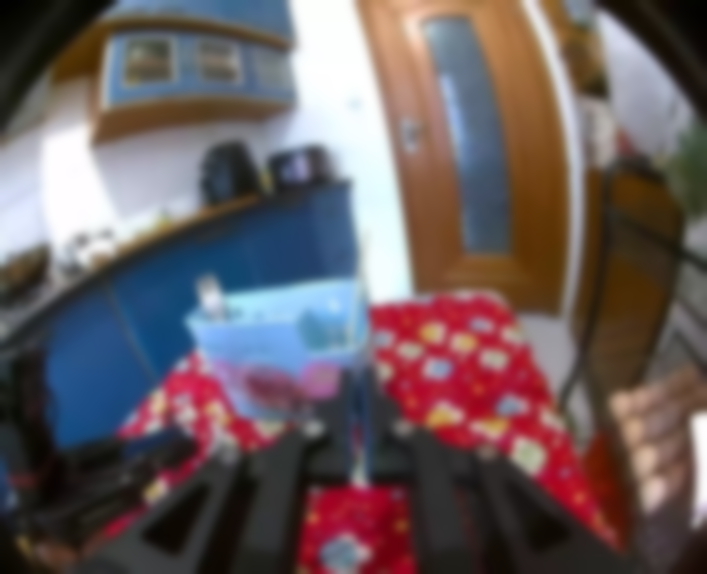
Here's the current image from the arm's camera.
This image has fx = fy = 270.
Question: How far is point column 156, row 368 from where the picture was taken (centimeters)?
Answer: 57.8 centimetres

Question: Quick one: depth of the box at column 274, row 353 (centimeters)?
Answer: 22.5 centimetres

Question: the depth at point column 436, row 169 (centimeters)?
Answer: 113.6 centimetres

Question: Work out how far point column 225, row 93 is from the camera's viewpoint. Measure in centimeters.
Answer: 80.8 centimetres

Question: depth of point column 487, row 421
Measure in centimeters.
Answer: 21.8 centimetres

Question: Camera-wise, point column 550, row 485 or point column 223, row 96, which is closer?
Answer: Point column 550, row 485

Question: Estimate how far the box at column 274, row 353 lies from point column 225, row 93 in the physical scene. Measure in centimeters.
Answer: 123.7 centimetres

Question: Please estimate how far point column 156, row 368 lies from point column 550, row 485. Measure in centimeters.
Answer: 82.2 centimetres

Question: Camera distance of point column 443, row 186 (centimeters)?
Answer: 116.6 centimetres

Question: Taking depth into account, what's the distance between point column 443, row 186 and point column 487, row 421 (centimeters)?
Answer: 120.9 centimetres

